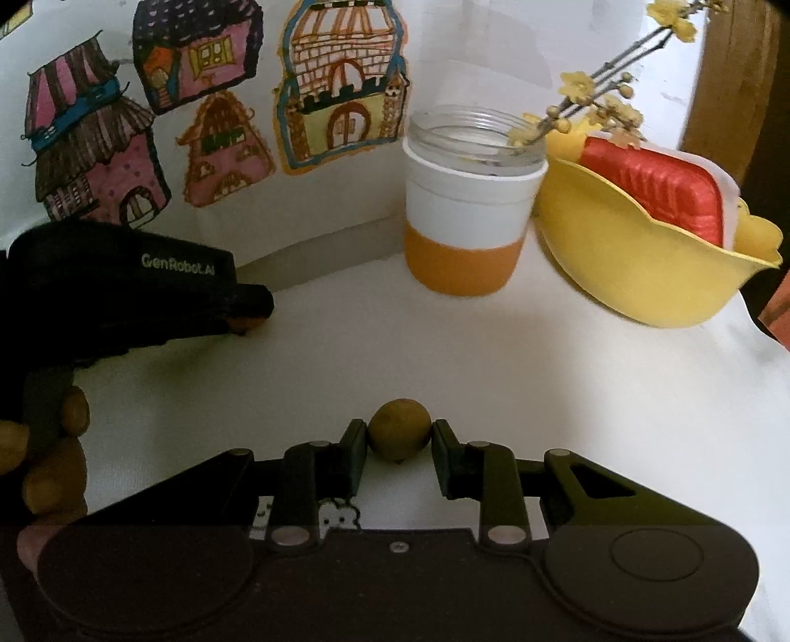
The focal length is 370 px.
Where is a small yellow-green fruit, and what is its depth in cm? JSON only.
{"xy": [399, 431], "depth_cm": 13.8}
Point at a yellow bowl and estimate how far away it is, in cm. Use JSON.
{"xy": [646, 268], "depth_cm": 17.3}
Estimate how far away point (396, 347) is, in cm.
20.8
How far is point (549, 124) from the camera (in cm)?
15.5
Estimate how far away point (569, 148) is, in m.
0.247
